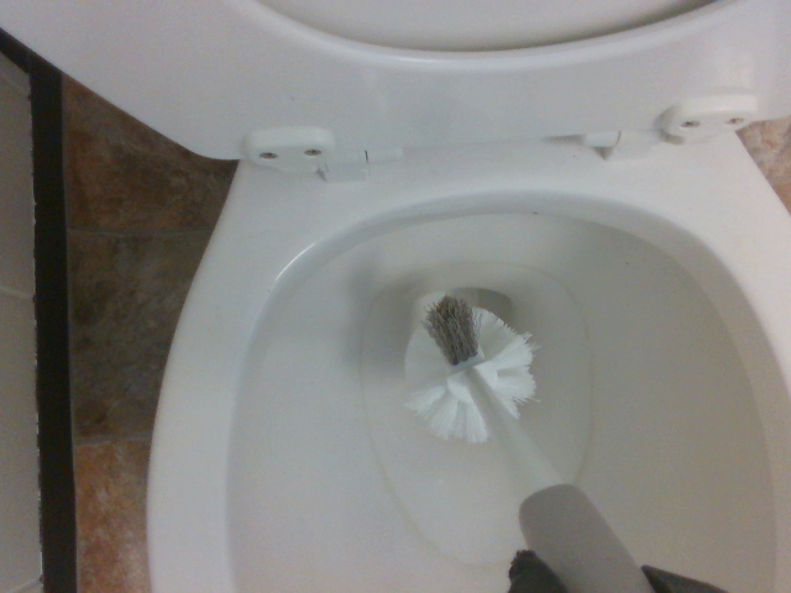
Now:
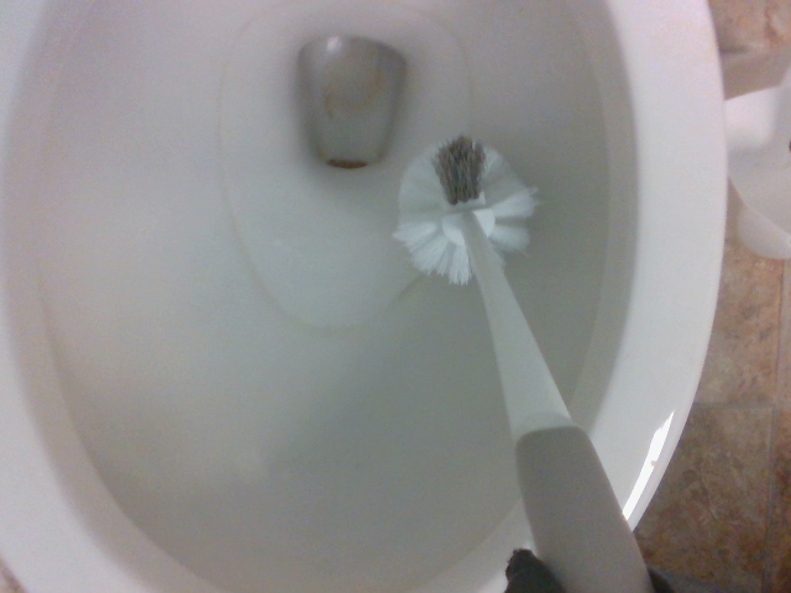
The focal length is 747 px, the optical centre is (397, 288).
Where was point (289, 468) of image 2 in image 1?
out of view
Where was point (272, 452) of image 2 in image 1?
out of view
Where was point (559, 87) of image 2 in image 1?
[687, 337]
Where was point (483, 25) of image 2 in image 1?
[595, 278]
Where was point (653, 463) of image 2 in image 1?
out of view
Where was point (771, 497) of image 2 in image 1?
out of view
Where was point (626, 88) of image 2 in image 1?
[765, 347]
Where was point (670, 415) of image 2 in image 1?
out of view
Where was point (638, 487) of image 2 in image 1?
out of view
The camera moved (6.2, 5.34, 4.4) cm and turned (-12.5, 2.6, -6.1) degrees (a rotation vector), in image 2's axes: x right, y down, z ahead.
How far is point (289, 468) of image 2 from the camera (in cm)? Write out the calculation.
In image 1: out of view, so can't triangulate
Estimated depth ≈ 44.4 cm
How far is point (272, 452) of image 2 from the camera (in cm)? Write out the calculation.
In image 1: out of view, so can't triangulate
Estimated depth ≈ 44.8 cm
